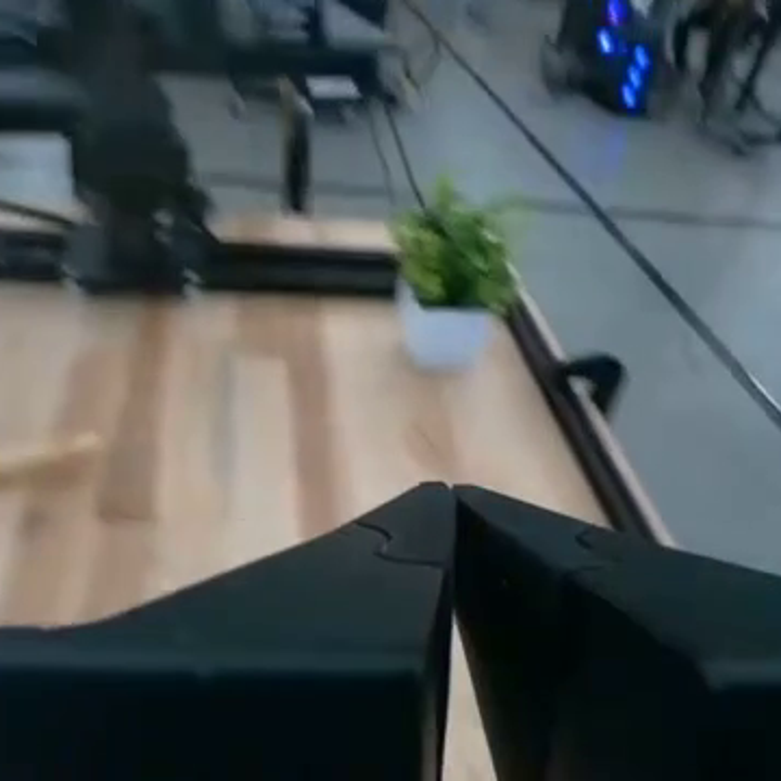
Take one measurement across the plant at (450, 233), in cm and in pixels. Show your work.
Actual span ≈ 10.2 cm
Edge pixels: (441, 178), (464, 307)
Apparent span = √((464 - 441)² + (307 - 178)²) = 131 px
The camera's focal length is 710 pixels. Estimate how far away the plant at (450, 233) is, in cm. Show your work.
Distance = focal length · actual span / apparent span = 710 · 10.2 / 131 = 55.3 cm
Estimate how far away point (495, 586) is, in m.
0.082
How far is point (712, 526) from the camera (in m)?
1.734
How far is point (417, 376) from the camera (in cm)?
62.4
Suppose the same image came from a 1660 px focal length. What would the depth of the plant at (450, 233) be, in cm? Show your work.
Distance = focal length · actual span / apparent span = 1660 · 10.2 / 131 = 129.3 cm
